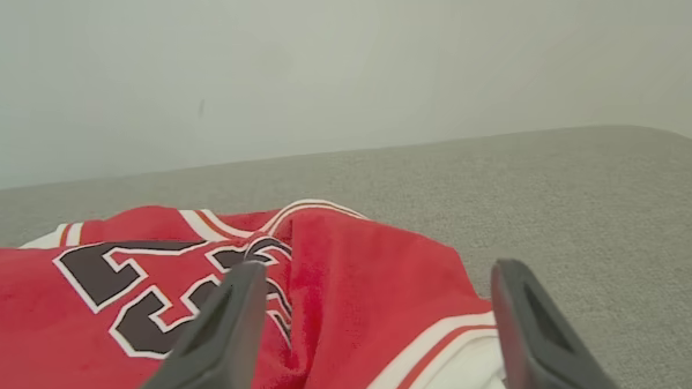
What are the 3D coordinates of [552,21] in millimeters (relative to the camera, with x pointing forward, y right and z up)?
(574, 212, 178)

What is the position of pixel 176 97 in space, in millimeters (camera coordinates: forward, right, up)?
(604, -173, 99)

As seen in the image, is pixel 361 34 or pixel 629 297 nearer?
pixel 629 297

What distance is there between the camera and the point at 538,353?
8.0 cm

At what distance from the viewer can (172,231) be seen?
0.32 meters

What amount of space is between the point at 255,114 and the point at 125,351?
40.1cm

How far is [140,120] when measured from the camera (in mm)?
614

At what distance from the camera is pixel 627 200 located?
1.176ft

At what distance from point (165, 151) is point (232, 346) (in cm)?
57.2

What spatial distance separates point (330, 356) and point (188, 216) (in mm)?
146

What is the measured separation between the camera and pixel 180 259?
0.939 feet

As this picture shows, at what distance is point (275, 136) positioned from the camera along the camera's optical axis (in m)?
0.63

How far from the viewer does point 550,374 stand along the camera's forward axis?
3.03 inches

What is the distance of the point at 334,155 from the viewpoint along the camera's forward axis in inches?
18.07

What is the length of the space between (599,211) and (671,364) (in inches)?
5.10

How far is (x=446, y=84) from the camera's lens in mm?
604

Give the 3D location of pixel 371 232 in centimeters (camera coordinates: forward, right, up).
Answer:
(26.9, 1.2, -1.8)

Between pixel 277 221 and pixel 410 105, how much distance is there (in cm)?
35.5

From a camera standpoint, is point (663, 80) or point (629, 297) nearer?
point (629, 297)

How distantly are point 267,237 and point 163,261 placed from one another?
0.176ft
